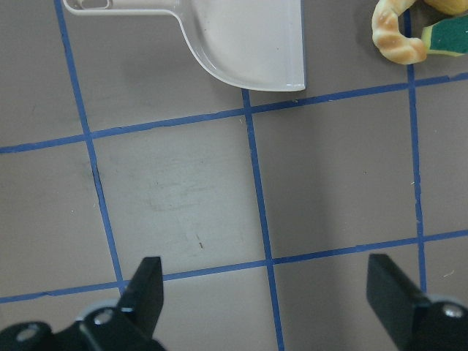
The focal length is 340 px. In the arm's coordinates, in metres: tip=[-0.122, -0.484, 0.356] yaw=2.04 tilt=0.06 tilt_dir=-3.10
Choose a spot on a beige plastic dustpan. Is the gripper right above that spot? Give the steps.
Beige plastic dustpan: pixel (246, 42)
Where the gripper would land: (247, 163)
Offset right in the picture ~ -0.001 m
Offset up in the picture ~ 0.171 m
Picture right, in the arm's axes = (cos(yaw), sin(yaw)) = (cos(2.04), sin(2.04)) = (-0.452, 0.892)
Picture up, in the arm's axes = (-sin(yaw), cos(yaw)) = (-0.892, -0.452)
Move = offset right * picture right + offset up * picture up = -0.001 * (-0.452, 0.892) + 0.171 * (-0.892, -0.452) = (-0.152, -0.078) m
Goal = tip + move = (-0.122, -0.484) + (-0.152, -0.078) = (-0.274, -0.562) m
Length of the move = sqrt((-0.152)**2 + (-0.078)**2) = 0.171 m
Lined up (within 0.02 m)? 0.171 >= 0.02, so no
